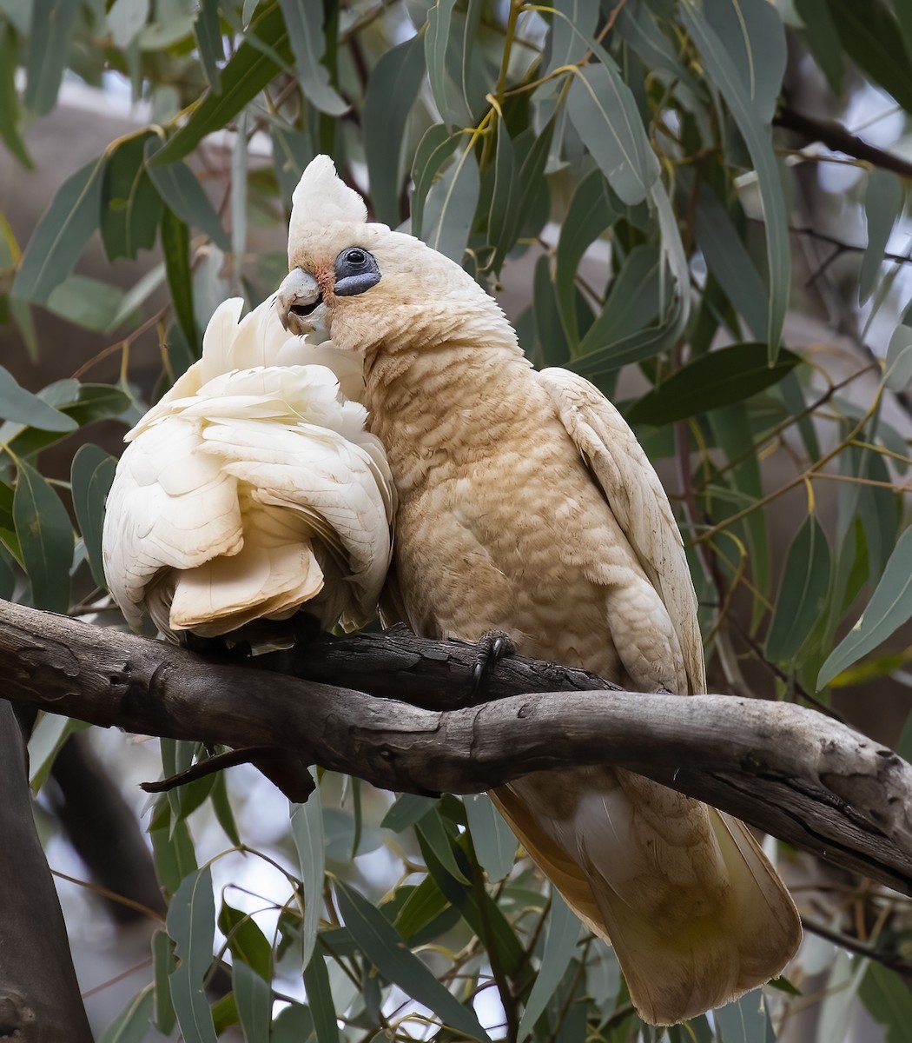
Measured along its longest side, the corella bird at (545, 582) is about 38.0 centimetres.
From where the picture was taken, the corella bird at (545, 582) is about 71.5 centimetres away.
